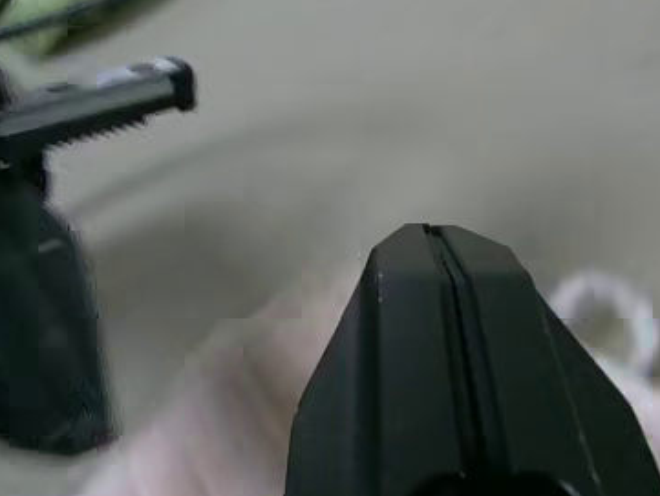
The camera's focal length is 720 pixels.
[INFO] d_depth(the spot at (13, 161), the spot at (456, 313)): 8.9 cm
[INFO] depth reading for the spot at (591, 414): 6.6 cm
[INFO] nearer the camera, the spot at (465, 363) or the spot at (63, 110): The spot at (465, 363)
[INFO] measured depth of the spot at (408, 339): 6.9 cm
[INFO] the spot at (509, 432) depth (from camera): 6.2 cm
